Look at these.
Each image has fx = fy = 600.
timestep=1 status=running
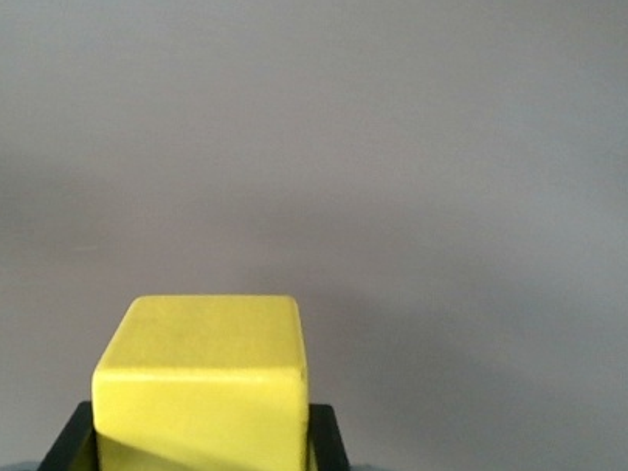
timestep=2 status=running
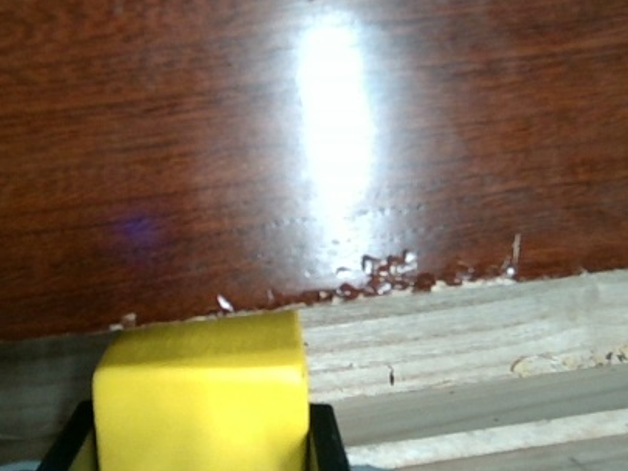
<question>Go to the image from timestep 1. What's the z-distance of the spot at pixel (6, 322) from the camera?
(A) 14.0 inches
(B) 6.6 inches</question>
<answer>(A)</answer>
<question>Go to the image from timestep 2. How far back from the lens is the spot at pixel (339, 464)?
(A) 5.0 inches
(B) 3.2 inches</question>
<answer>(A)</answer>
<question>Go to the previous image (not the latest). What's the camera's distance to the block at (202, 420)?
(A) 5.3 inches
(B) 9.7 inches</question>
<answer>(A)</answer>
